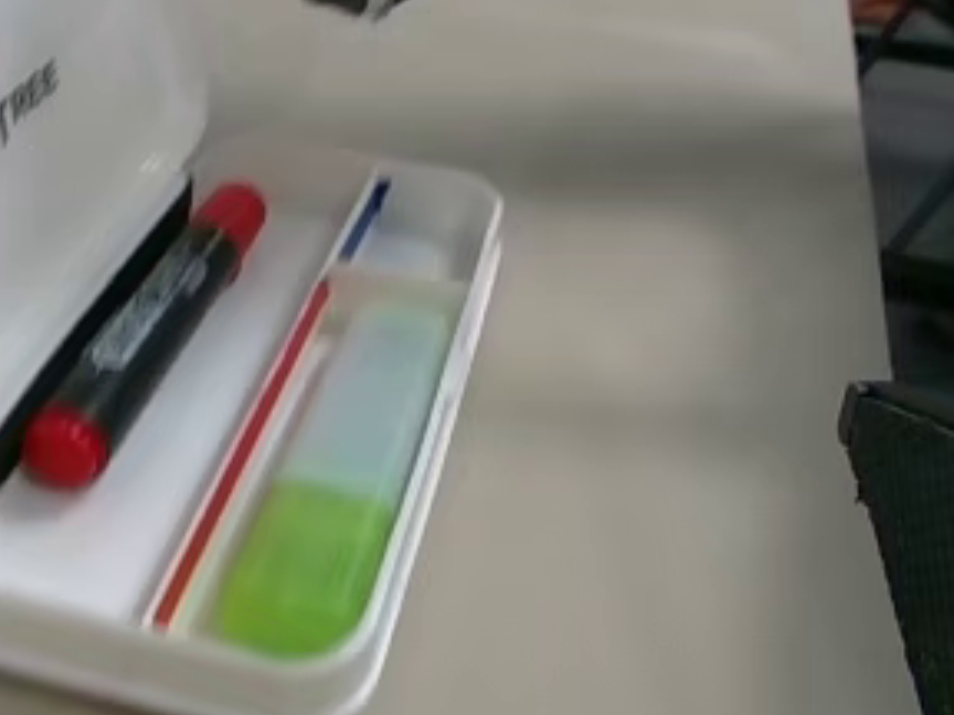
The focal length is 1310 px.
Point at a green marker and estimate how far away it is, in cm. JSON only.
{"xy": [299, 584], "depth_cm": 24.1}
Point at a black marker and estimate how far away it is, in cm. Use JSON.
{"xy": [71, 441], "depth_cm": 25.4}
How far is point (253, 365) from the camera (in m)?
0.309
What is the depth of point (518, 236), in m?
0.386
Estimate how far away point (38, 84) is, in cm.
27.0
